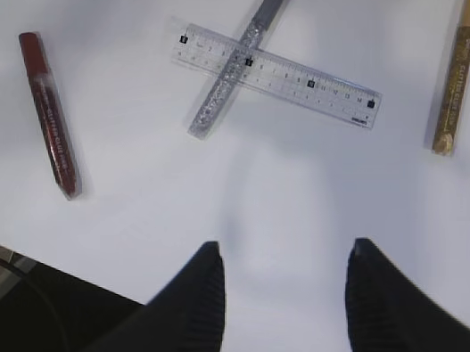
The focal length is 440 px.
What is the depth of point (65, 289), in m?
0.508
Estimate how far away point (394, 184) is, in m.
0.343
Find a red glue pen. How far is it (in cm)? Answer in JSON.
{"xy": [50, 114], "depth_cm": 33.1}
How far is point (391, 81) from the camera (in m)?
0.346
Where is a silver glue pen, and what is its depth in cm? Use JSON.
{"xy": [236, 61], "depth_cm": 33.9}
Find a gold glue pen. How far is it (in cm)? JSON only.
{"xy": [457, 69], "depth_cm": 33.4}
